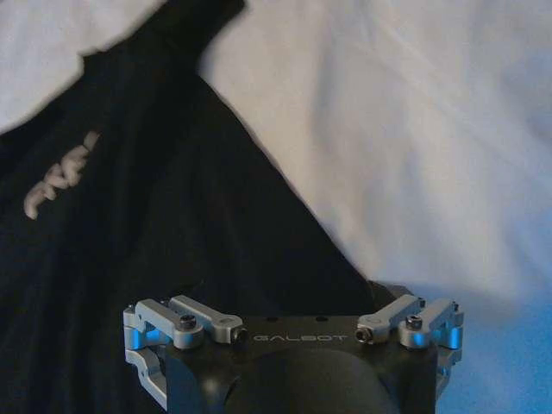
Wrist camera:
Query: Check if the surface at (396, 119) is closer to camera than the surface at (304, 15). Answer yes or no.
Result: yes
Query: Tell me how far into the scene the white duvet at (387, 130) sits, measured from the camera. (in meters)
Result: 0.246m
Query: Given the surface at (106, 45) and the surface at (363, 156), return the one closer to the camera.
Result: the surface at (363, 156)
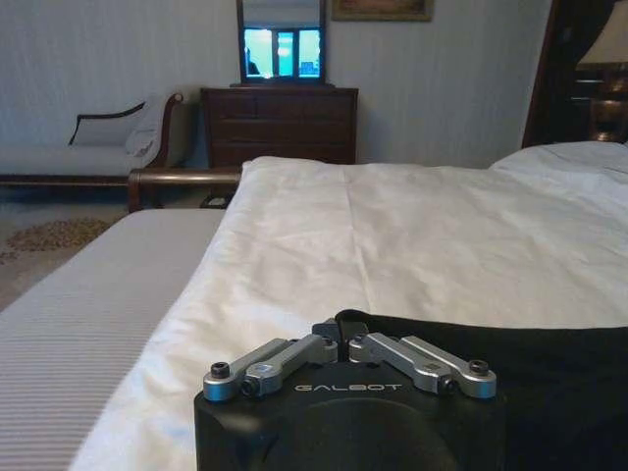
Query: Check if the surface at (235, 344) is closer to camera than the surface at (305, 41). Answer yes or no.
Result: yes
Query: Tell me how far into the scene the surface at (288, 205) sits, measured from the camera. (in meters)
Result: 1.003m
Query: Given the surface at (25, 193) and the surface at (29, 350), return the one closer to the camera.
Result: the surface at (29, 350)
